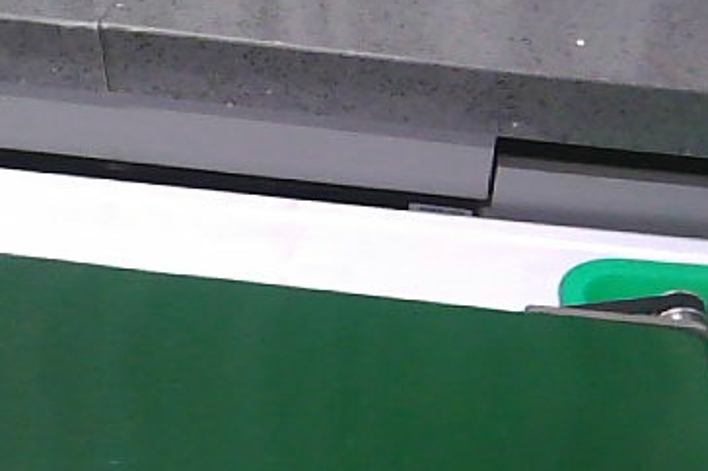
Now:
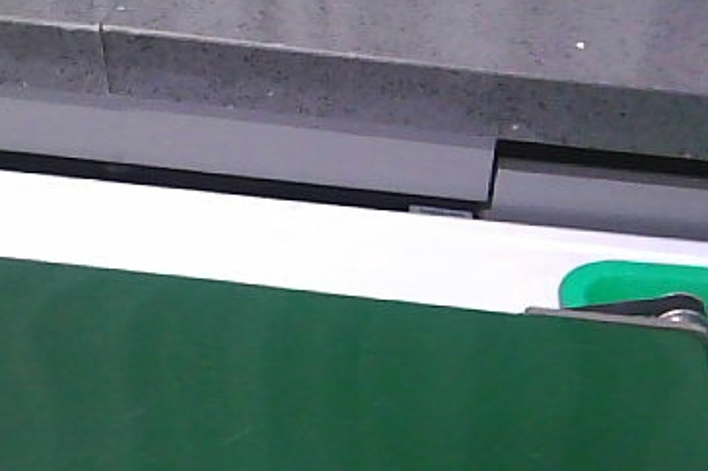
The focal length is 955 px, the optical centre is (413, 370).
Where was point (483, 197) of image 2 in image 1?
[483, 195]
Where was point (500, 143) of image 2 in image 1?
[501, 140]
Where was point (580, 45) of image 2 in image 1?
[580, 43]
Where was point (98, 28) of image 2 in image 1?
[96, 25]
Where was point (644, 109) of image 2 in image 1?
[645, 107]
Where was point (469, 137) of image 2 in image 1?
[469, 135]
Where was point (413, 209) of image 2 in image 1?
[413, 207]
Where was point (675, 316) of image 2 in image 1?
[676, 314]
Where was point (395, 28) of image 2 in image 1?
[395, 25]
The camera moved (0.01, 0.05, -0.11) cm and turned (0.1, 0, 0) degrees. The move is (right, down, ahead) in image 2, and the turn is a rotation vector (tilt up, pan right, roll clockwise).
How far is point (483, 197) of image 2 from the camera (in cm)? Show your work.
In image 1: (483, 195)
Lens distortion: small
With the camera's turn undone = (483, 195) rotated by (-0.1, 0, 0) degrees = (483, 197)
Shift in x = 483 - 483 = 0 px, too small to triangulate
Depth ~ 58.2 cm
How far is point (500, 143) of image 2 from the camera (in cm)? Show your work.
In image 1: (501, 140)
Lens distortion: small
With the camera's turn undone = (501, 140) rotated by (-0.1, 0, 0) degrees = (501, 142)
Shift in x = 501 - 500 = 1 px, too small to triangulate
Depth ~ 55.9 cm
